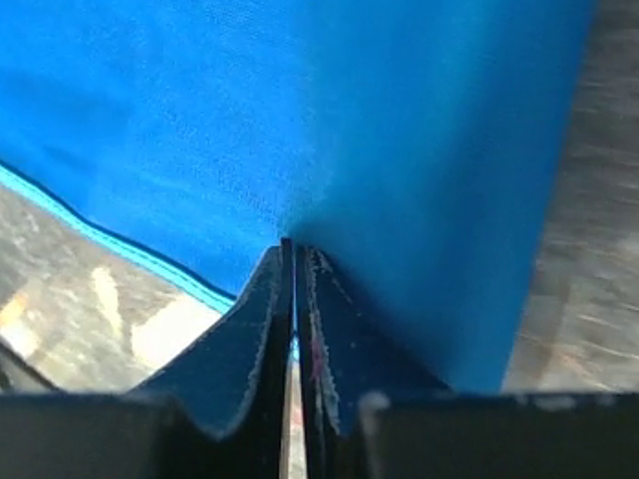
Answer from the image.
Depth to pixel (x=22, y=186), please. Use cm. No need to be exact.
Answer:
22 cm
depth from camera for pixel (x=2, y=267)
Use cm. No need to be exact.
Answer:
31 cm
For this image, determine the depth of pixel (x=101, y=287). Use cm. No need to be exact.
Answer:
25 cm
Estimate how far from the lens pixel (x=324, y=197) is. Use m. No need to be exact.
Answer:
0.13 m
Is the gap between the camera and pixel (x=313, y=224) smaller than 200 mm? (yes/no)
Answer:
Yes
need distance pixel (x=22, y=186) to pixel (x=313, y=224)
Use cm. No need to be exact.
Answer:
12 cm
